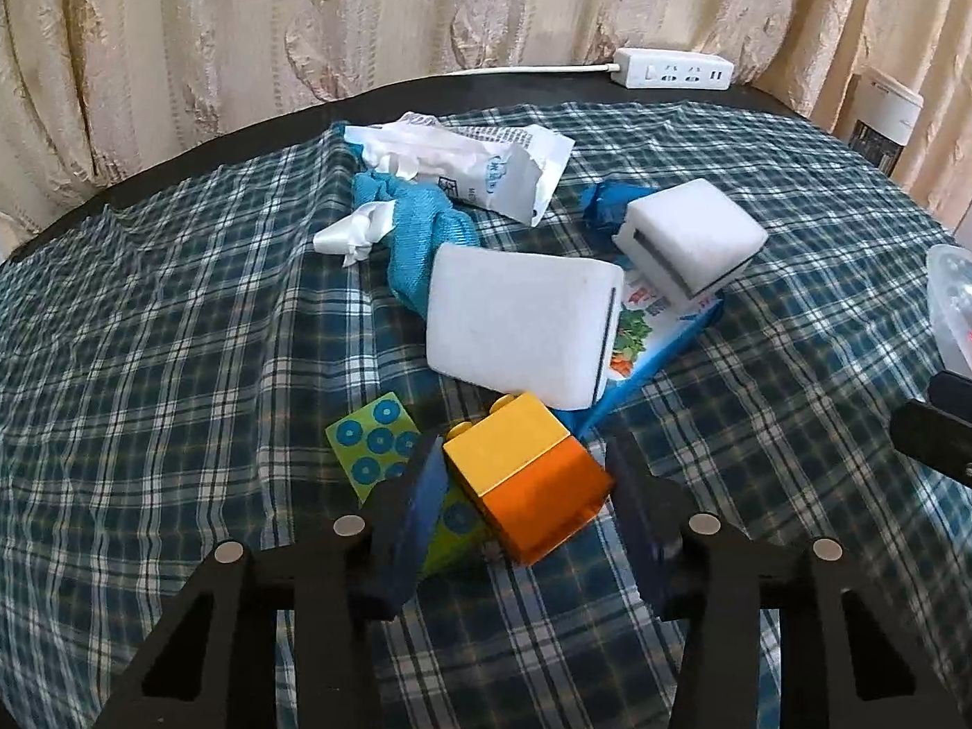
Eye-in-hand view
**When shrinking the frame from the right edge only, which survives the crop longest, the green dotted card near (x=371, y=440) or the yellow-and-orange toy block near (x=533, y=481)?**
The green dotted card.

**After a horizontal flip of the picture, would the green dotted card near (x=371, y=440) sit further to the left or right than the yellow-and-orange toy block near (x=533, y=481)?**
Right.

